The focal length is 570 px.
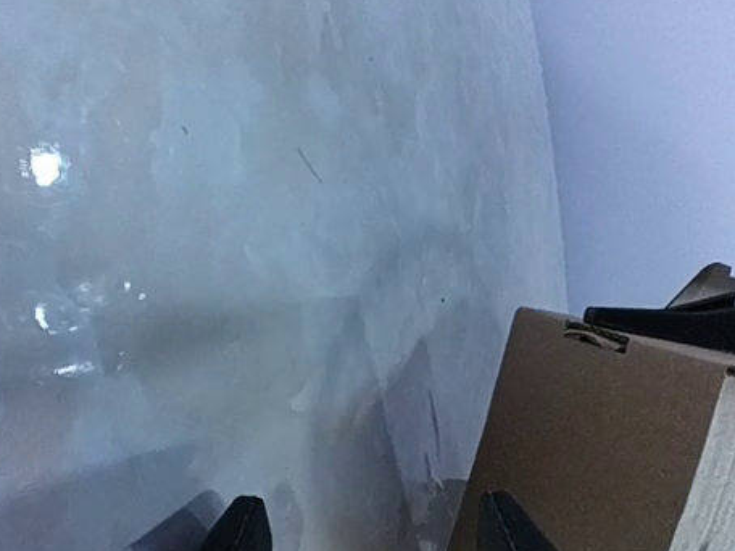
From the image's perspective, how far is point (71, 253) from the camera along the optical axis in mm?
73

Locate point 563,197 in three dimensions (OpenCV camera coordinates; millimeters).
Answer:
(255, -99, 706)

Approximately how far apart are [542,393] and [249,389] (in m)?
0.086

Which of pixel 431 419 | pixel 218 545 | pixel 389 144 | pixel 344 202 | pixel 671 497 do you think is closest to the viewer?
pixel 218 545

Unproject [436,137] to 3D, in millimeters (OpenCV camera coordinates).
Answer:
(28, -55, 223)

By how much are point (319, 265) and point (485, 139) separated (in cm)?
20.1

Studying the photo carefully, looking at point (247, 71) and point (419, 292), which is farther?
point (419, 292)

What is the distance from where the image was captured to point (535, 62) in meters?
0.552

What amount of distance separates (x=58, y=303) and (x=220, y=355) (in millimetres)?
37

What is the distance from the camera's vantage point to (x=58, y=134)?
7.1 cm

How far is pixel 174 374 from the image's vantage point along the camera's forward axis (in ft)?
0.301

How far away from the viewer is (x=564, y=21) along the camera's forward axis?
0.662 meters

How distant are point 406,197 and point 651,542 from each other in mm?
131

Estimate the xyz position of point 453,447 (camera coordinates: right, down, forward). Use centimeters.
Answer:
(3.6, 7.1, 22.8)

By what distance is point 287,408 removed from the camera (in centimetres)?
12.2

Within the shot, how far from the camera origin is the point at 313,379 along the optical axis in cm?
13.2

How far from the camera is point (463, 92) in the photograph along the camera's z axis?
0.271 meters

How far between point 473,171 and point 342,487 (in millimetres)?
180

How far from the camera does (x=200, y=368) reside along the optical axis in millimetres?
98

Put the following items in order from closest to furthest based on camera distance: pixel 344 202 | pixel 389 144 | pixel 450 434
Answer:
pixel 344 202
pixel 389 144
pixel 450 434

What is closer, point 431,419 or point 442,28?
point 431,419

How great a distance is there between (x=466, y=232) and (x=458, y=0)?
129 millimetres

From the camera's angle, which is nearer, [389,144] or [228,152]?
[228,152]
